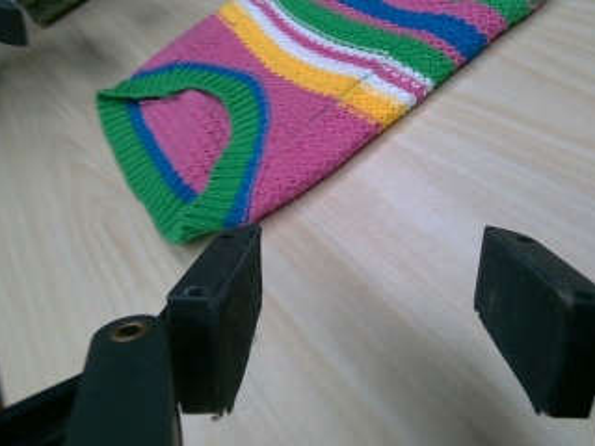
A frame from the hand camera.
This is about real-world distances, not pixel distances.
Distance (the spot at pixel (406, 329), the spot at pixel (527, 385)): 5.6 centimeters
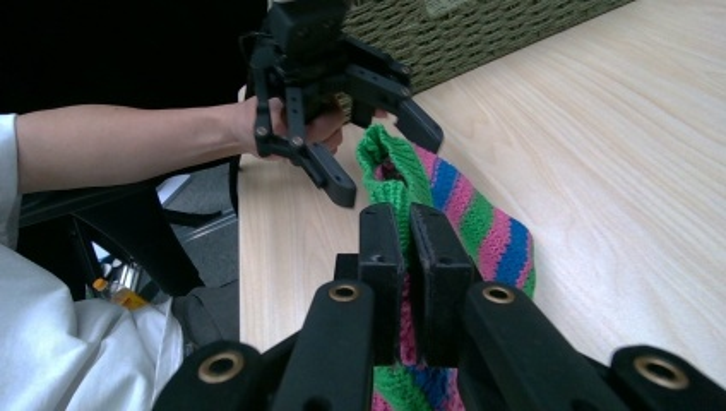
Distance (the spot at pixel (245, 333), the spot at pixel (96, 223)): 33.4 centimeters
